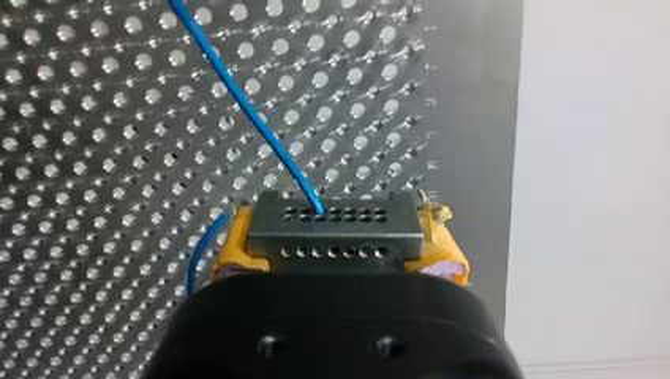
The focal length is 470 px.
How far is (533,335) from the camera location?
46.2 centimetres

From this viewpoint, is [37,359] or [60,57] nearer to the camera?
[60,57]

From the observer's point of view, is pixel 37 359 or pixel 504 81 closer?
pixel 504 81

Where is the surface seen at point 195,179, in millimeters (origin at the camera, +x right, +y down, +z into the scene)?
(-97, -16, 326)

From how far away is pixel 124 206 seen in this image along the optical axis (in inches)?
12.59

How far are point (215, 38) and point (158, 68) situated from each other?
0.130 feet

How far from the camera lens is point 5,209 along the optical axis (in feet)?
1.061

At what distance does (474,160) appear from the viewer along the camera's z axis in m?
0.321

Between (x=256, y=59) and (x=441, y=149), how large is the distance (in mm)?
134

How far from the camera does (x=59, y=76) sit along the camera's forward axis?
28.5 centimetres

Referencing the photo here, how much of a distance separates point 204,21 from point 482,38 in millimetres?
169

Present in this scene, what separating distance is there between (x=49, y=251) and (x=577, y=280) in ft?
1.416

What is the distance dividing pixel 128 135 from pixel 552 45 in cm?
29.3

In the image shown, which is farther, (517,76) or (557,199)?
(557,199)

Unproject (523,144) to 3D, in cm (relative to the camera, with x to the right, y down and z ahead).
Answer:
(14.6, -4.6, 37.3)

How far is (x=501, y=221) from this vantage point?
0.340 meters

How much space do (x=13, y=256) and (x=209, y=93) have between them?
0.188 meters

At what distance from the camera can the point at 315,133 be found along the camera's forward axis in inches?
12.60

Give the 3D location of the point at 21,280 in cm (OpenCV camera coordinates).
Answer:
(-23.2, 5.7, 35.1)

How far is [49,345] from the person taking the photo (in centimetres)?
37.9

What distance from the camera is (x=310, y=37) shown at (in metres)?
0.292
